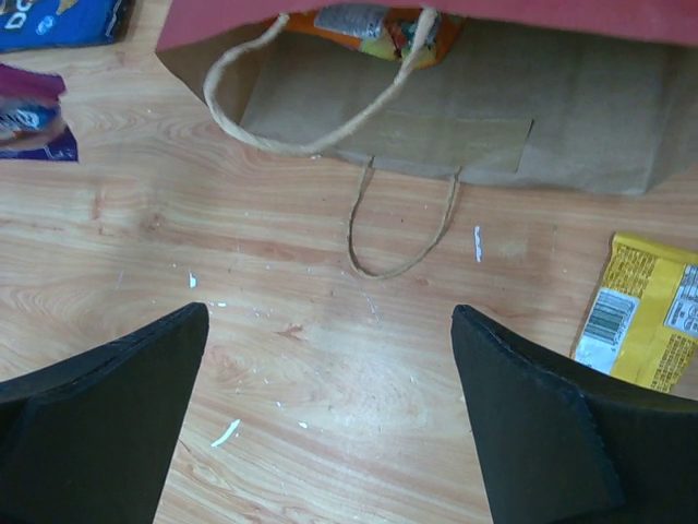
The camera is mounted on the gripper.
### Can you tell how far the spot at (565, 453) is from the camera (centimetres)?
7.5

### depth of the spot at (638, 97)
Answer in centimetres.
25.5

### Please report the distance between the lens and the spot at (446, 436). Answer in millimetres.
283

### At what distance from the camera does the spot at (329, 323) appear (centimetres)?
33.0

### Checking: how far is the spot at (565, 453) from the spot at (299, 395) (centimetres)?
27.4

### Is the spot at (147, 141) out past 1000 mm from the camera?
nope

